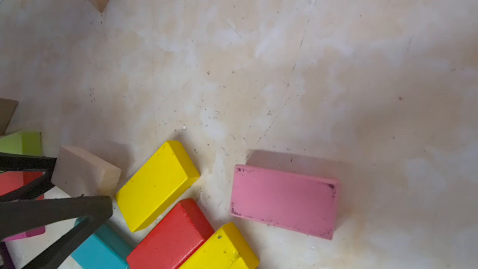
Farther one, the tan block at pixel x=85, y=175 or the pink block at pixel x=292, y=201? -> The tan block is the more distant one.
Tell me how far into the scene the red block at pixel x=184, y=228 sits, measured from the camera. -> 17.1 cm, roughly.
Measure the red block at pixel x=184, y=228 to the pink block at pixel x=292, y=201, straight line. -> About 7.5 cm.
